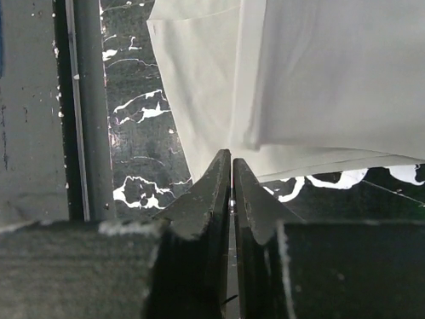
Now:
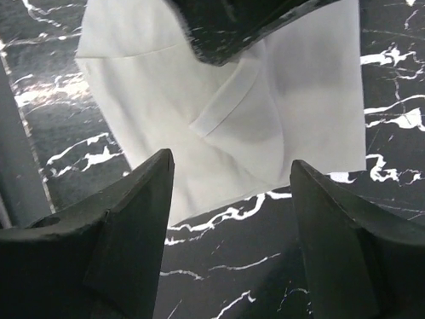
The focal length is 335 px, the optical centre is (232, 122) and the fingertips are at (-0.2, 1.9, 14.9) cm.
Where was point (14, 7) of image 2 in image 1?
out of view
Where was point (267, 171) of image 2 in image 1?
[311, 149]
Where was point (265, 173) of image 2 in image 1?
[307, 152]
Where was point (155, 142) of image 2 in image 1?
[199, 104]
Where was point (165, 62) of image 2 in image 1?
[217, 25]
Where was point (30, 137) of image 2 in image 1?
[105, 88]
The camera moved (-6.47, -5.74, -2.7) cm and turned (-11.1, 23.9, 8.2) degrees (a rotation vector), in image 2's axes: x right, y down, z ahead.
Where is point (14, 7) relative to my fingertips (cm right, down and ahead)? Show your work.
Same point in image 1: out of view, so can't triangulate
Depth ≈ 19.0 cm
Right of the camera ≈ -12.6 cm
Down from the camera ≈ -6.6 cm
Offset = (right, down, depth) - fingertips = (-12.6, -6.6, 19.0) - (-0.2, 1.9, 14.9) = (-12.4, -8.5, 4.1) cm
Would the fingertips close on that exact spot? no
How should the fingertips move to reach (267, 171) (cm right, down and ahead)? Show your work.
Same point in image 1: (311, 149)
Lens distortion: small
Corrected for the turn = (311, 149) rotated by (11.1, -23.9, -8.2) degrees = (167, 82)
Disparity in x = 167 - 267 = -100 px
Pixels from centre = 167 - 232 = -65 px
Depth = (focal length * move right - pixels from centre * move ahead) / disparity = (335 * (-6.47) - (-65) * (-2.7)) / (-100) = (-2167.45 - 175.5) / (-100) = -2342.95 / (-100) = 23.4 cm
Right of the camera = (x - centre x) * depth / focal length = (267 - 232) * 23.4 / 335 = 2.4 cm
Down from the camera = (y - centre y) * depth / focal length = (171 - 122) * 23.4 / 335 = 3.4 cm
Offset = (right, down, depth) - fingertips = (2.4, 3.4, 23.4) - (-0.2, 1.9, 14.9) = (2.6, 1.5, 8.5) cm
Would the fingertips close on that exact spot? no
